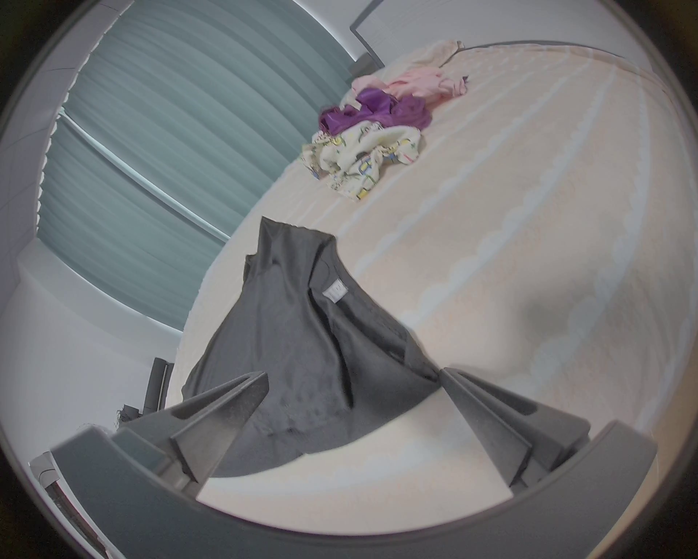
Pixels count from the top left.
<question>In three-dimensional space, how far apart are the spot at 423,216 and the spot at 307,284? Answer in millimeters. Format: JSON</question>
<answer>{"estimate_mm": 148}</answer>
<question>Depth to the spot at 337,407, please. Answer in millimeters. Format: JSON</question>
<answer>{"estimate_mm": 120}</answer>
<question>What distance is the spot at 507,386 from the camera at? Answer in millimeters. Format: JSON</question>
<answer>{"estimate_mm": 71}</answer>
<question>Which of these two is further from the camera: the spot at 506,237, the spot at 489,158? Format: JSON</question>
<answer>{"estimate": "spot at 489,158"}</answer>
<question>So how far is the spot at 506,237 from the spot at 465,159? Answer in millimeters. Format: JSON</question>
<answer>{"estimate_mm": 115}</answer>
